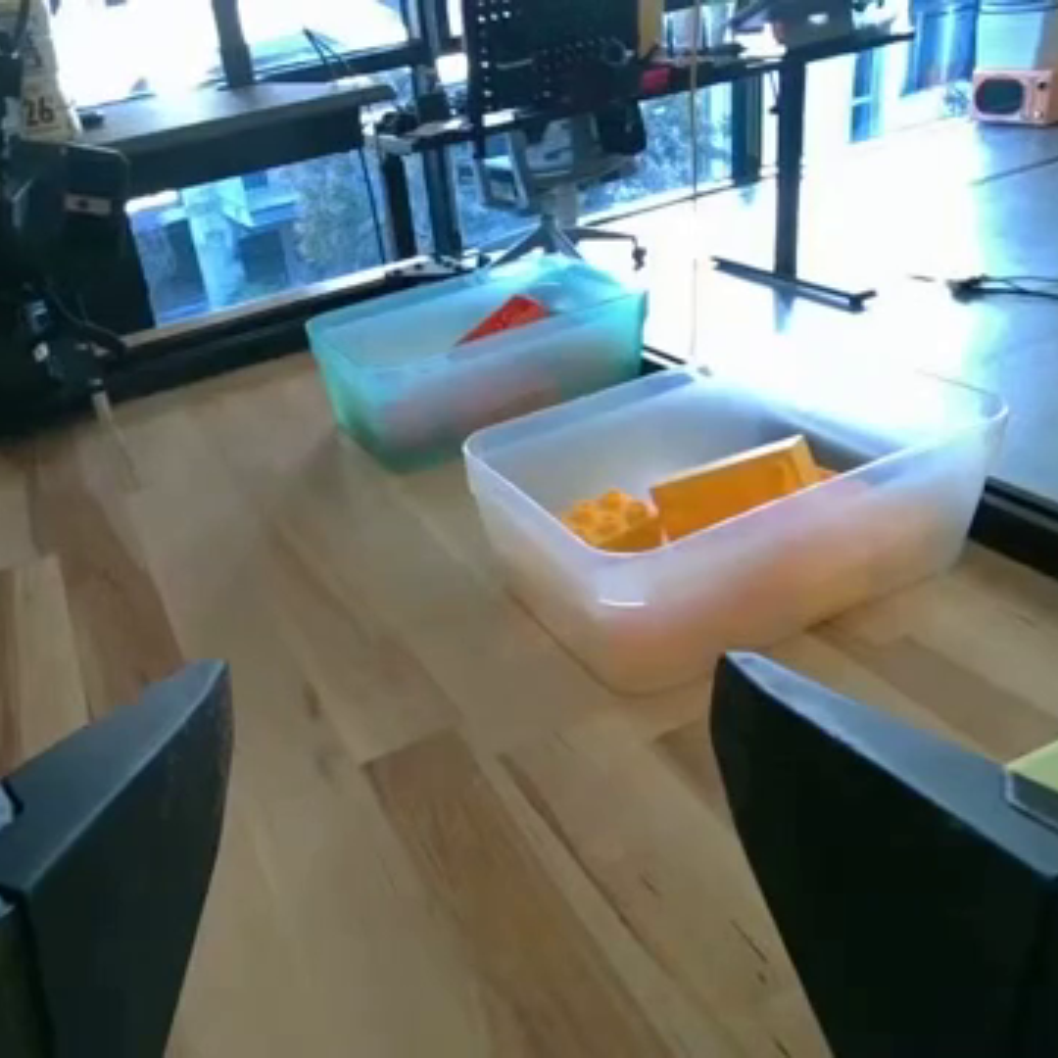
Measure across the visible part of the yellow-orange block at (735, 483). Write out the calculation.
Actual size ≈ 6.4 cm
Opposite edges: (660, 514), (810, 454)
Size in the image = √((810 − 660)² + (514 − 454)²) = 162 px
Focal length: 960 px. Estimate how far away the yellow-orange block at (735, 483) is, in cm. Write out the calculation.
Distance = focal length × actual size / size in the image = 960 × 6.4 / 162 = 37.9 cm
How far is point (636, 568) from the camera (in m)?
0.32
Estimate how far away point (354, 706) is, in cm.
37.4
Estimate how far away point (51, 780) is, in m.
0.07
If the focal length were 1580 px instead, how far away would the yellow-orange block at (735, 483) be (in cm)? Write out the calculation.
Distance = focal length × actual size / size in the image = 1580 × 6.4 / 162 = 62.4 cm
